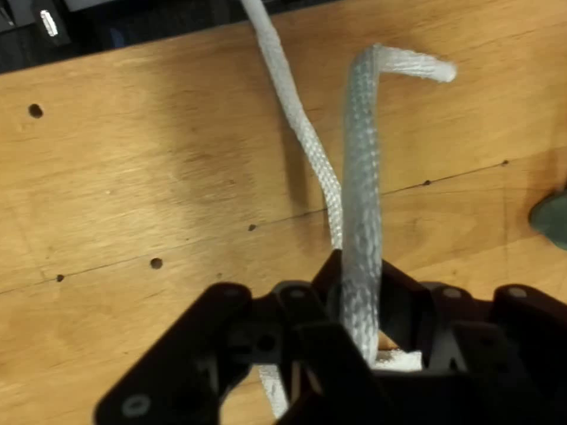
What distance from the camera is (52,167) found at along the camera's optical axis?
293 mm

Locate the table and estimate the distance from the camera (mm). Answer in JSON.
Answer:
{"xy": [88, 200], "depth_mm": 305}

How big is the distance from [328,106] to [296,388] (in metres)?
0.240

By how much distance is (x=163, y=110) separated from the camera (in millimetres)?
293

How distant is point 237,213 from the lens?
1.076 feet

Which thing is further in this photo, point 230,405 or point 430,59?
point 430,59

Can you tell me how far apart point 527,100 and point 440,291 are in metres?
0.279

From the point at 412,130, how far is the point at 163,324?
248 mm

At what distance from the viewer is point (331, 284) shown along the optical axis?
0.448 ft

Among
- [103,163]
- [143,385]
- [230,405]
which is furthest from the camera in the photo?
[103,163]

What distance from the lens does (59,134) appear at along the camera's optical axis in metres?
0.286

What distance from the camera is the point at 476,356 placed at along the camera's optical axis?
9.3cm

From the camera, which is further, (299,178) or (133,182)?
(299,178)

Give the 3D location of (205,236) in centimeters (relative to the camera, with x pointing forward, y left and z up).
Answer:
(32.9, 5.9, -1.9)

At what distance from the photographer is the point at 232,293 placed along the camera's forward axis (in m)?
0.123

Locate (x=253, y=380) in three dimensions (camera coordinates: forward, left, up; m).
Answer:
(0.120, 0.008, -0.047)

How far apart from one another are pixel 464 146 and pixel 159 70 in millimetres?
236

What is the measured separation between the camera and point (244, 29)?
0.934ft

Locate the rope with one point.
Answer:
(363, 194)
